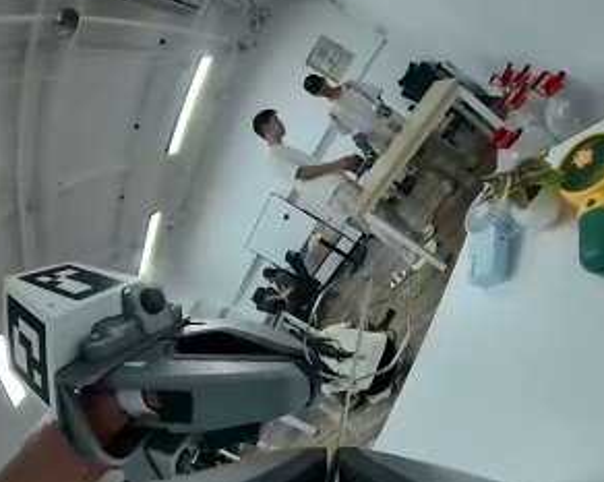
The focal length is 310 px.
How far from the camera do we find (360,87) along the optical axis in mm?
2811

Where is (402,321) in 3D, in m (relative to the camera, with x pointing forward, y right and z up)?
(2.331, 0.793, -0.629)

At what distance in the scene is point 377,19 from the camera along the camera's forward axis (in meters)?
3.463

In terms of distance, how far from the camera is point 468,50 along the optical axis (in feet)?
7.258

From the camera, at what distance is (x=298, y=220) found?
5581 millimetres

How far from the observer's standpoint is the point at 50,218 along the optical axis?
330.1cm

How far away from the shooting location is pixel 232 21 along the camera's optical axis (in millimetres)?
4006

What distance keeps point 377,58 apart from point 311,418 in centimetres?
485.9

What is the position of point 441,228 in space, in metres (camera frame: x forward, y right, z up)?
(2.663, 1.247, 0.136)

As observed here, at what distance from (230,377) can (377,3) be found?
363.3cm

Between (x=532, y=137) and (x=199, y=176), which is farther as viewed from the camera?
(x=199, y=176)

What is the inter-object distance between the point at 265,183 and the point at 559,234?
5.383 m

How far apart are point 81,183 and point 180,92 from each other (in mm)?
1845

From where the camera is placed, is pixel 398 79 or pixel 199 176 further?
pixel 199 176

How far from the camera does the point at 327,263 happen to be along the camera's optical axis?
5.326 m

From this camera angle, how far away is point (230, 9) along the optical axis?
12.423 ft

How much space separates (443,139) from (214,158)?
3.949 meters

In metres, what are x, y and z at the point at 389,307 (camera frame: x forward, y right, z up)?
(2.730, 0.801, -0.595)

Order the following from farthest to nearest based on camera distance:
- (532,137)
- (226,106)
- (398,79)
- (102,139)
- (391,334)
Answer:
(226,106), (398,79), (102,139), (391,334), (532,137)

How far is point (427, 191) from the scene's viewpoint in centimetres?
364.1

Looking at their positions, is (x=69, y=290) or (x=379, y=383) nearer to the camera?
(x=69, y=290)

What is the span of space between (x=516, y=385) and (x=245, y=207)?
5.659m

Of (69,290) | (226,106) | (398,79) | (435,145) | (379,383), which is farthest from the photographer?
(226,106)
